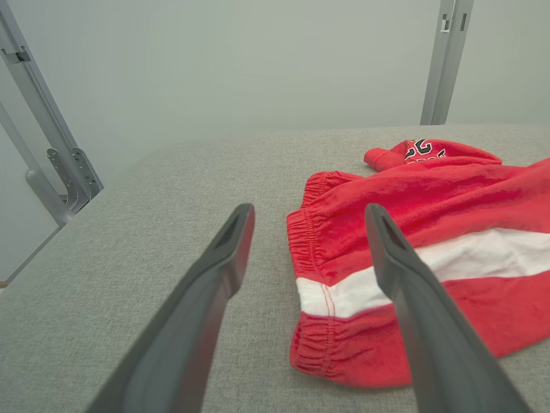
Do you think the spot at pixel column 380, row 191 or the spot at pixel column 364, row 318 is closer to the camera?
spot at pixel column 364, row 318

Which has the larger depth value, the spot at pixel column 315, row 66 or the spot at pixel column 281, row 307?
spot at pixel column 315, row 66

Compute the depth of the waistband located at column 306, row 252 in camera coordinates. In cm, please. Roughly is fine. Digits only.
18

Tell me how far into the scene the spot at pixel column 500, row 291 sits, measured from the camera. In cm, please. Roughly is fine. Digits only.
16

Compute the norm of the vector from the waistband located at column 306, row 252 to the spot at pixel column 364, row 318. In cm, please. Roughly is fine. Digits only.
5

